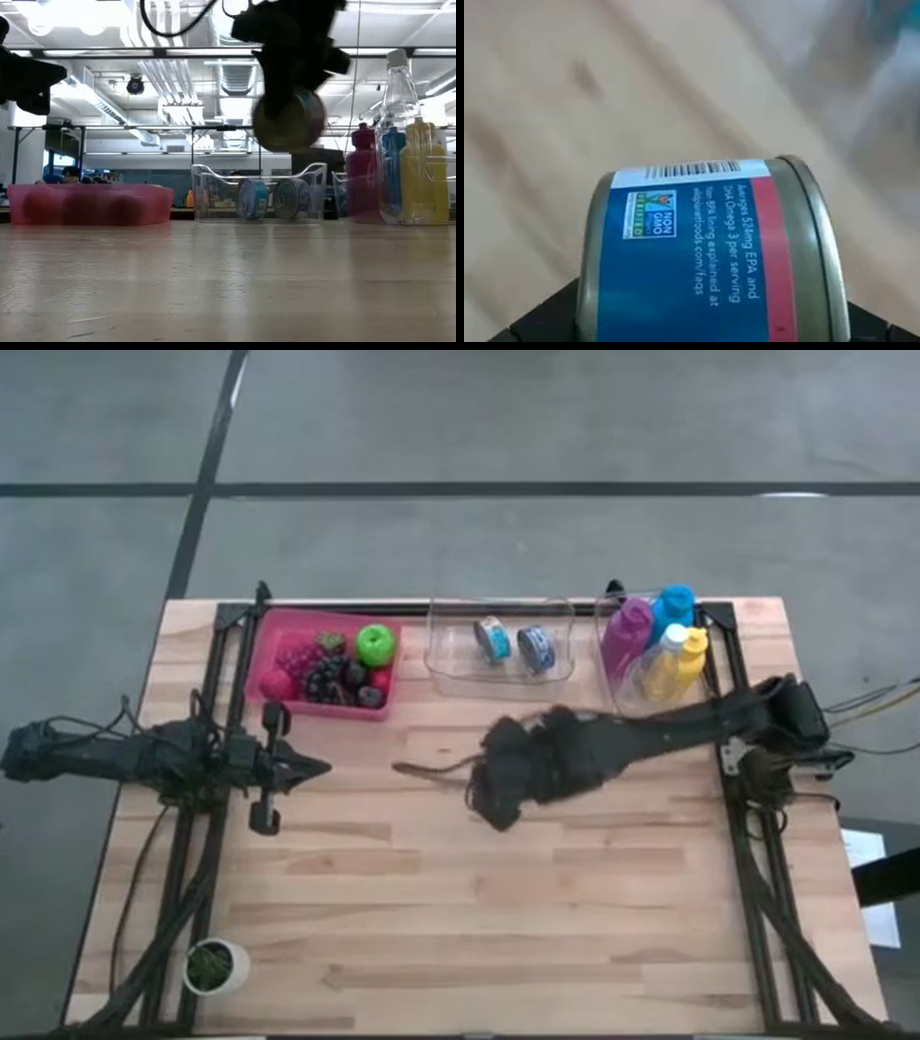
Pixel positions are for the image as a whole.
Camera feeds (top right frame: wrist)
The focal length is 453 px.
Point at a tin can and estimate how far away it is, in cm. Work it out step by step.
Location: (716, 310)
Opposite edges: (577, 313), (845, 313)
Apparent span = 845 - 577 = 268 px
Real span ≈ 4.4 cm
Depth = focal length · real span / apparent span = 453 · 4.4 / 268 = 7.4 cm
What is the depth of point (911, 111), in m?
0.297
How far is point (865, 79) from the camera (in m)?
0.295
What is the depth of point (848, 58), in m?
0.295
